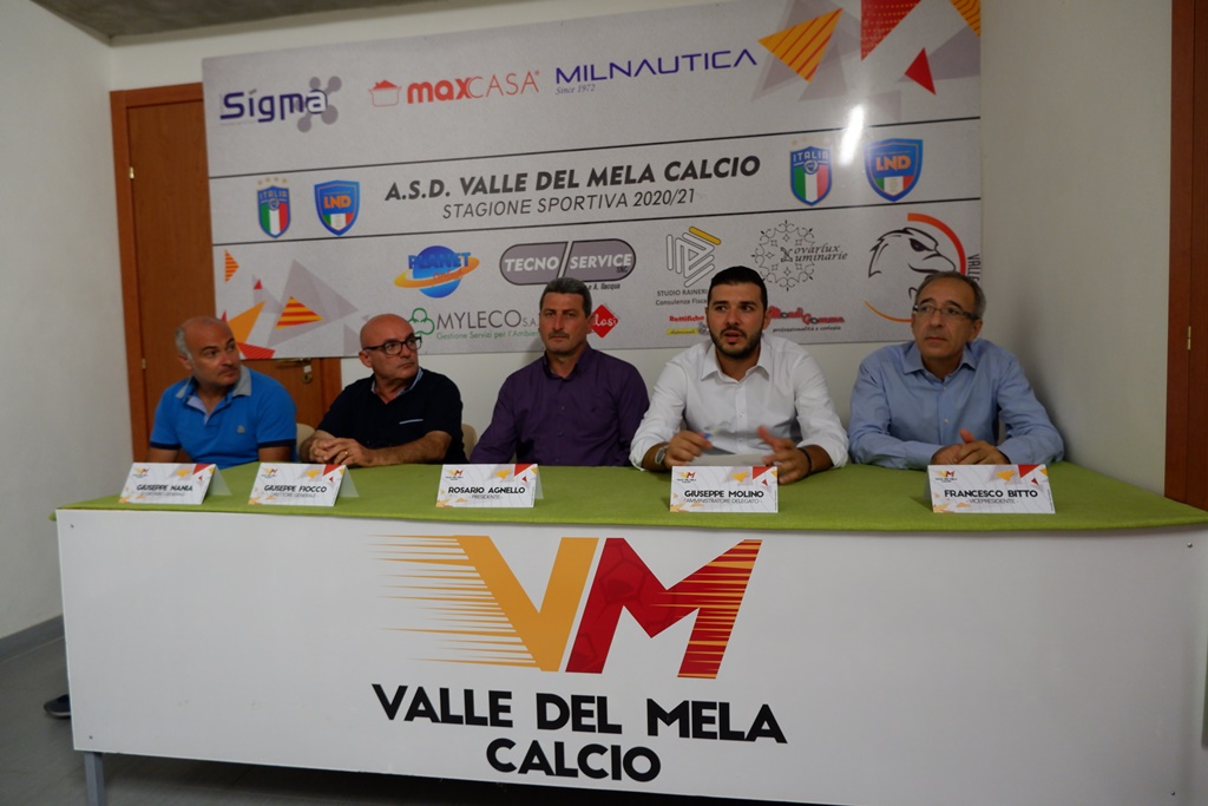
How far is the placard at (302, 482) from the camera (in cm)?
176.4
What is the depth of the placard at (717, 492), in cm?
155.5
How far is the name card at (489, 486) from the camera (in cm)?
167.4
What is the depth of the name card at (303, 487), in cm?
176.4
